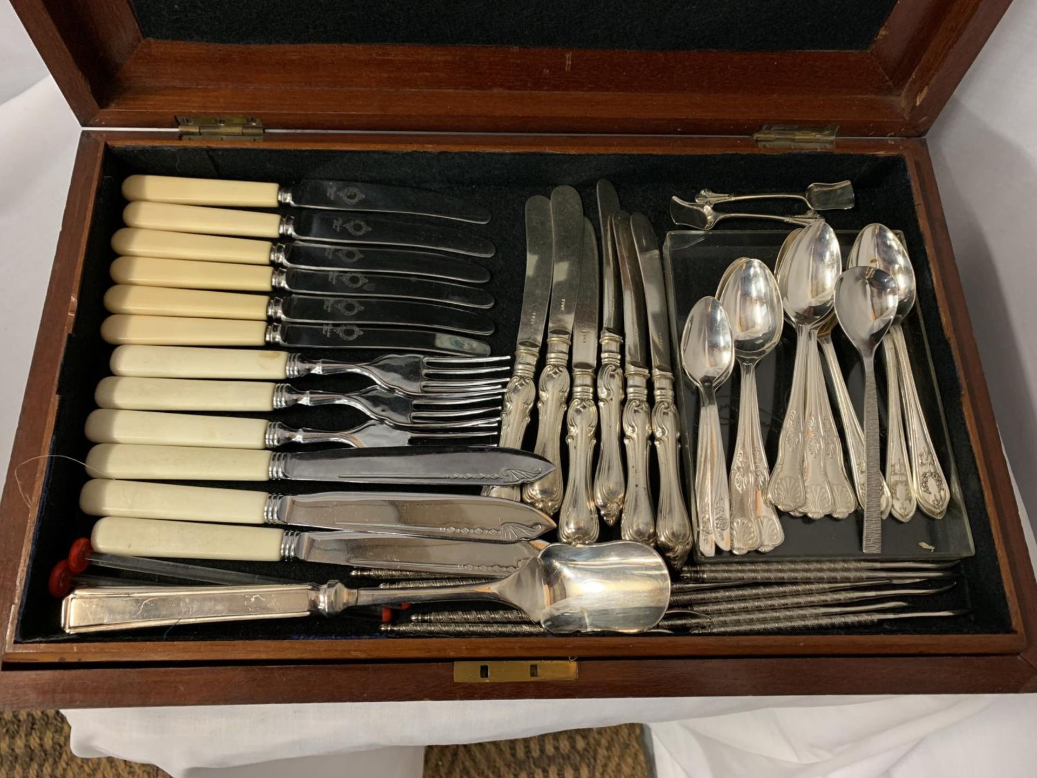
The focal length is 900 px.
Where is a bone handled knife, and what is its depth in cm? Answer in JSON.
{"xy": [324, 511], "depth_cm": 38.5}
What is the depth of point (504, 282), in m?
0.463
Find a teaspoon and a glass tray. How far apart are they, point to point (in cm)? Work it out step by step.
Teaspoon: pixel (750, 453), depth ≈ 39.7 cm
Glass tray: pixel (775, 386), depth ≈ 41.9 cm
Gap in the image plane ≈ 3.4 cm
Depth gap = 41.9 - 39.7 = 2.2 cm
Total distance = √(gap in the image plane² + depth gap²) = √(3.4² + 2.2²) = 4.0 cm
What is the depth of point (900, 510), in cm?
39.3
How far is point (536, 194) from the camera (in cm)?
47.9
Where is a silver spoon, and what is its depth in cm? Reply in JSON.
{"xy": [534, 590], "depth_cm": 37.2}
